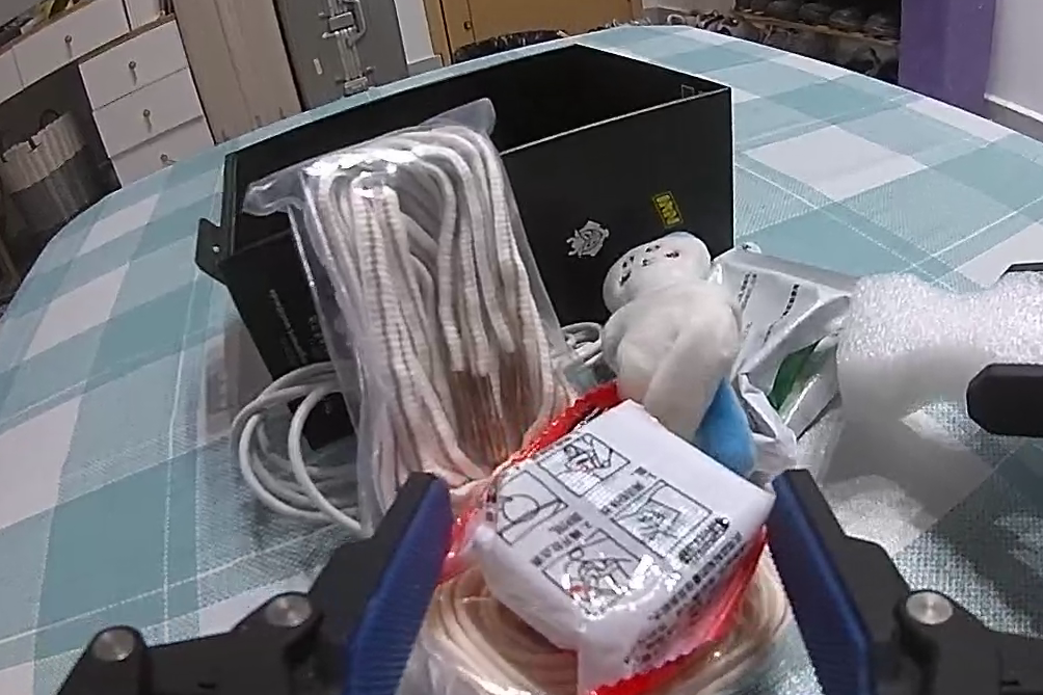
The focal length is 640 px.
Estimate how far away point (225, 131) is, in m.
1.464
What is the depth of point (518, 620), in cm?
10.8
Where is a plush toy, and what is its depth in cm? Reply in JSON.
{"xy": [675, 327], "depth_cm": 14.3}
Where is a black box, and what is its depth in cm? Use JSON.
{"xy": [612, 144], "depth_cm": 17.2}
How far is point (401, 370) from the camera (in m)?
0.130
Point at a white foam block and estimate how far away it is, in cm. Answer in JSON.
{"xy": [912, 342], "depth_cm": 14.2}
